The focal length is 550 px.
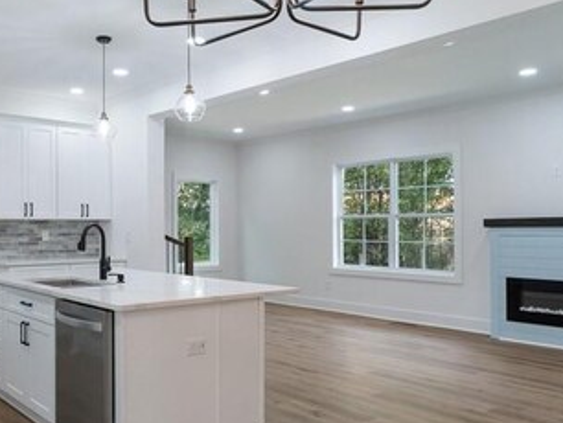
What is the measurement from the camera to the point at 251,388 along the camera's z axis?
311cm

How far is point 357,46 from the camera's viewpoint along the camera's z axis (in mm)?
4110

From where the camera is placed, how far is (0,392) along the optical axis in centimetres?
364

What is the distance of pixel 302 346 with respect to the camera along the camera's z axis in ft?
19.4

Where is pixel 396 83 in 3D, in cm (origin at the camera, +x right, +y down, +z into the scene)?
(110, -130, 598)

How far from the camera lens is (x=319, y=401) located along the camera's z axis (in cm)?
410

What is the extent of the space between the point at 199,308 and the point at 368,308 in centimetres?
545

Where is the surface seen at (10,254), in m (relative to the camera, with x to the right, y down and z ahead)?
(-2.96, 0.47, 5.57)

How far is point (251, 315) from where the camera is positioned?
312 cm

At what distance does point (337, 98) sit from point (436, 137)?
1588 millimetres

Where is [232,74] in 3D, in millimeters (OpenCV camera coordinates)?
(-471, -1253, 5058)

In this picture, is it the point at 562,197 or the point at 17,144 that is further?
the point at 562,197

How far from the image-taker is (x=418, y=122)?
7614 mm

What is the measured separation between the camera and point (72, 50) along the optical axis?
4479mm

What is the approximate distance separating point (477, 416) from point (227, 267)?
595 cm

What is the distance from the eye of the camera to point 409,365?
5344 mm

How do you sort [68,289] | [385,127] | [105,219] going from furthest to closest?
[385,127], [105,219], [68,289]

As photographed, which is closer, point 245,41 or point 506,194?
point 245,41

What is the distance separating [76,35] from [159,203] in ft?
7.08

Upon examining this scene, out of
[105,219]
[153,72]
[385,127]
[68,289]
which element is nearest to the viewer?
[68,289]

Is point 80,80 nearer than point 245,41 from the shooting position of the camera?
No

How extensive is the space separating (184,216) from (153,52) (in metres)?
4.73

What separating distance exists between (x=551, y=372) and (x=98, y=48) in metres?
4.79
